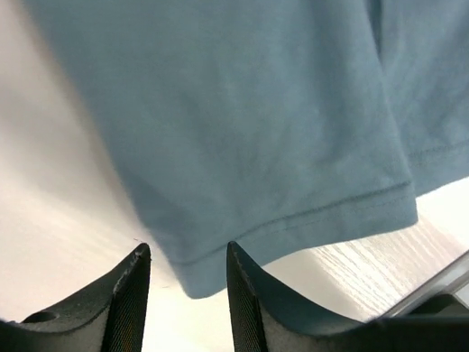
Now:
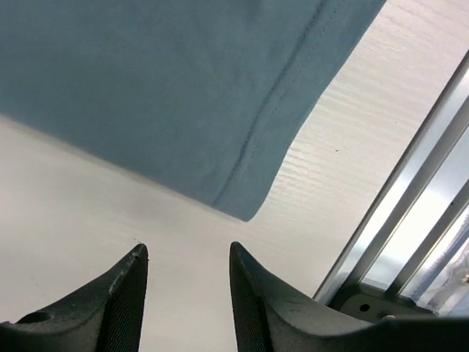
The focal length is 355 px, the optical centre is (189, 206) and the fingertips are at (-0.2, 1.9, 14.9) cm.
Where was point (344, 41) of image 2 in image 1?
out of view
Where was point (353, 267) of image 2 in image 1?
[450, 282]
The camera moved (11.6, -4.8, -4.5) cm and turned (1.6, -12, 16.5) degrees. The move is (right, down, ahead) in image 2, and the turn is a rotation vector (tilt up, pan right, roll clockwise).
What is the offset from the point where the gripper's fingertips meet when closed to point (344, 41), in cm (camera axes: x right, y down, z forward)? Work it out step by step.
Match in image 1: out of view, so can't triangulate
Estimated depth ≈ 16.7 cm
Right of the camera = (x − centre x) × depth / focal length = (344 − 189) × 16.7 / 355 = 7.3 cm
Down from the camera = (y − centre y) × depth / focal length = (41 − 206) × 16.7 / 355 = -7.8 cm
From the fingertips = (right, down, depth) − fingertips = (7.3, -7.8, 16.7) − (-0.2, 1.9, 14.9) = (7.5, -9.7, 1.8) cm
Would the fingertips close on that exact spot? no
